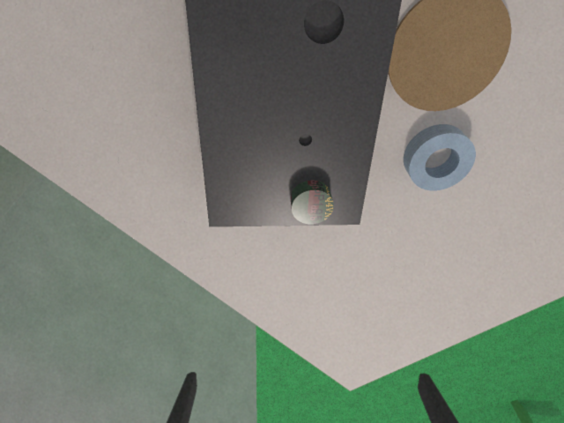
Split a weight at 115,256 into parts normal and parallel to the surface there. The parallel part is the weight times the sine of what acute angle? 90°
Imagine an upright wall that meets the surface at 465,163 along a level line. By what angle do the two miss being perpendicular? 0°
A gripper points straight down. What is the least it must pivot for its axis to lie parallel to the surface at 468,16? 90°
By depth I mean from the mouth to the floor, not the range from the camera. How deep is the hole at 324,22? 0.01 m
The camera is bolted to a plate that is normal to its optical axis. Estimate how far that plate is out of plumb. 53°
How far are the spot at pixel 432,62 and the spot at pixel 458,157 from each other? 0.09 m
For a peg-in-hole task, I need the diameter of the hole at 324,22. 0.03 m
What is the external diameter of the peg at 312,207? 0.04 m
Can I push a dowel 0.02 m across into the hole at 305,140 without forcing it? no
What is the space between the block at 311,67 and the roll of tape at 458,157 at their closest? 0.05 m
